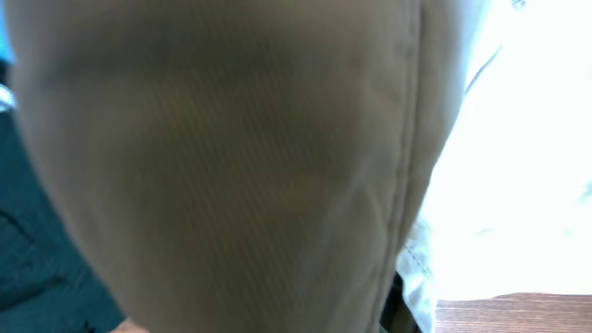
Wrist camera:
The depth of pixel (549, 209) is 27.2 cm.
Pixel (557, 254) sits 28.5 cm from the camera.
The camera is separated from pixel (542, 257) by 28.8 cm.
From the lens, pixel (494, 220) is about 28.0 cm away.
